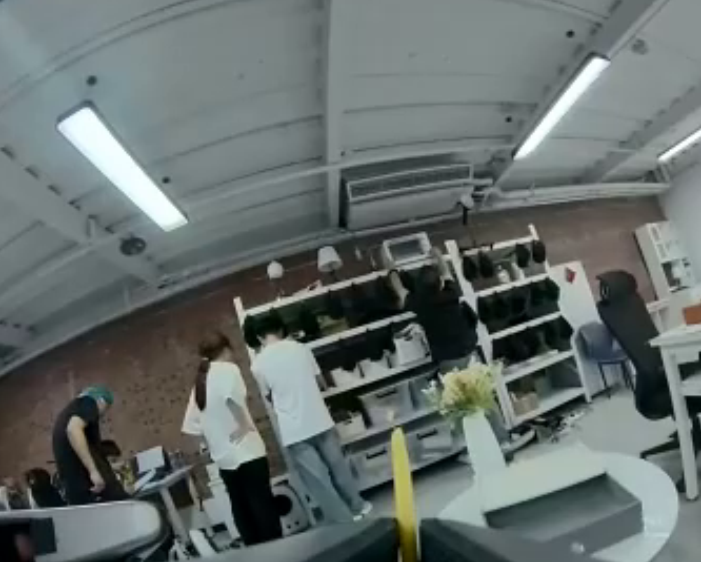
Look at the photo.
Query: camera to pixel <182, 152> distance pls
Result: Close to 2206 mm.
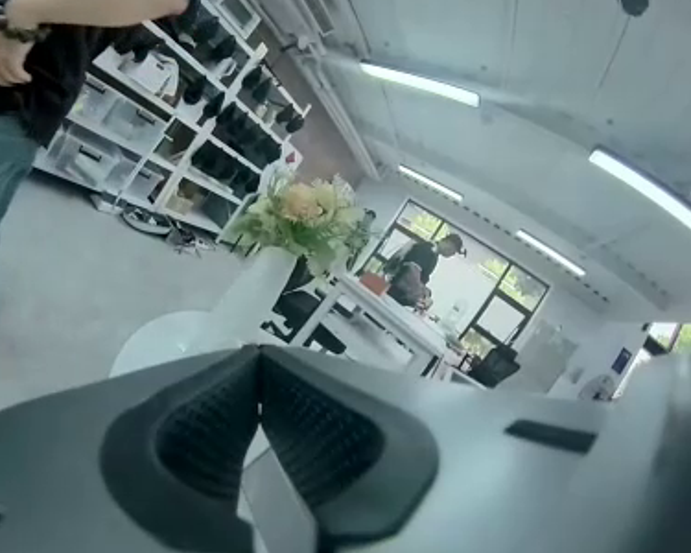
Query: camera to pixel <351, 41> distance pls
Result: Close to 2444 mm.
